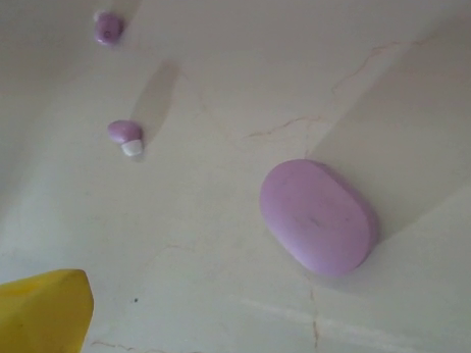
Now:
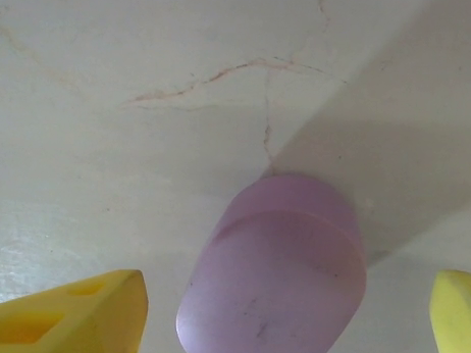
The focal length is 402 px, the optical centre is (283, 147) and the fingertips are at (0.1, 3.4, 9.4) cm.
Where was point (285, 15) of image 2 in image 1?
[317, 96]
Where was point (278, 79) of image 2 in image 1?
[313, 125]
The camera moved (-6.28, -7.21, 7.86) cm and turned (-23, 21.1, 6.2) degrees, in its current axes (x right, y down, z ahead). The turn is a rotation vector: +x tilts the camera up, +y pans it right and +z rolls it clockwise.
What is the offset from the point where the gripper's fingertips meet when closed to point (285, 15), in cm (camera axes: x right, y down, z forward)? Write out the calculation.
Match in image 1: (317, 96)
Lens distortion: small
Without the rotation = (317, 96) rotated by (23, -21.1, -6.2) degrees = (140, -91)
Shift in x = 140 - 285 = -145 px
Pixels from centre = 140 - 283 = -143 px
Depth = (focal length * move right - pixels from centre * move ahead) / shift = (402 * (-6.28) - (-143) * 7.86) / (-145) = (-2524.56 - (-1123.98)) / (-145) = -1400.58 / (-145) = 9.7 cm
Right of the camera = (x - centre x) * depth / focal length = (285 - 283) * 9.7 / 402 = 0.0 cm
Down from the camera = (y - centre y) * depth / focal length = (15 - 147) * 9.7 / 402 = -3.2 cm
From the fingertips = (right, down, depth) - fingertips = (0.0, -3.2, 9.7) - (0.1, 3.4, 9.4) = (-0.1, -6.6, 0.3) cm
Between the fingers? no
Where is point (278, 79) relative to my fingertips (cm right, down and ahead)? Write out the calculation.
Match in image 1: (313, 125)
Lens distortion: small
Without the rotation = (313, 125) rotated by (23, -21.1, -6.2) degrees = (141, -52)
Shift in x = 141 - 278 = -137 px
Pixels from centre = 141 - 283 = -142 px
Depth = (focal length * move right - pixels from centre * move ahead) / shift = (402 * (-6.28) - (-142) * 7.86) / (-137) = (-2524.56 - (-1116.12)) / (-137) = -1408.44 / (-137) = 10.3 cm
Right of the camera = (x - centre x) * depth / focal length = (278 - 283) * 10.3 / 402 = -0.1 cm
Down from the camera = (y - centre y) * depth / focal length = (79 - 147) * 10.3 / 402 = -1.7 cm
From the fingertips = (right, down, depth) - fingertips = (-0.1, -1.7, 10.3) - (0.1, 3.4, 9.4) = (-0.2, -5.1, 0.9) cm
Between the fingers? no
